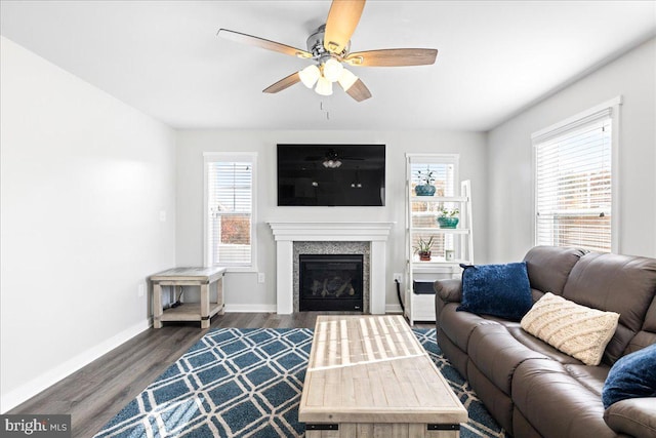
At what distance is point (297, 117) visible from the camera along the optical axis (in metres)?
3.96

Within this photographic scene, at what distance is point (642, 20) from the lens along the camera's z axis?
1.99 m

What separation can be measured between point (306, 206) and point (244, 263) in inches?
45.6

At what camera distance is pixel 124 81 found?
2949 millimetres

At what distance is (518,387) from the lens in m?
1.75

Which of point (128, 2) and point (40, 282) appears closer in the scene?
point (128, 2)

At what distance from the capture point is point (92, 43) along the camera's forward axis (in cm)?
230

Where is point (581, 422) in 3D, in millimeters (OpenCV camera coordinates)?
(1013, 810, 1340)

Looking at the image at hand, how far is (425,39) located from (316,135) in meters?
2.46

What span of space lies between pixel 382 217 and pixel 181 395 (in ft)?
10.1

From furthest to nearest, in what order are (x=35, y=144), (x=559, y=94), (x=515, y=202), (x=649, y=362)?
(x=515, y=202) → (x=559, y=94) → (x=35, y=144) → (x=649, y=362)

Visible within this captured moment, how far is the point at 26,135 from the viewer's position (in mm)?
2391

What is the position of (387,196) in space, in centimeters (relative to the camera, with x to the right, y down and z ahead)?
(82, -31, 456)

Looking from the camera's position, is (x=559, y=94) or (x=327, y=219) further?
(x=327, y=219)

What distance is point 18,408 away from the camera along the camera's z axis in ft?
7.31

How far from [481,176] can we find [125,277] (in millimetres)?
4511

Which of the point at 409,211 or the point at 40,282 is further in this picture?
the point at 409,211

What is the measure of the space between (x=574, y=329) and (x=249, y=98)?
321cm

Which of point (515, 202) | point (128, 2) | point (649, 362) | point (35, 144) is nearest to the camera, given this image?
point (649, 362)

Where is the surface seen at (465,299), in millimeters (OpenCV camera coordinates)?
(1136, 659, 2766)

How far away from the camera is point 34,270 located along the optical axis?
8.03 ft

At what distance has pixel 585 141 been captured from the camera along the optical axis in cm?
282

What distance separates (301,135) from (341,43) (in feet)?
9.26
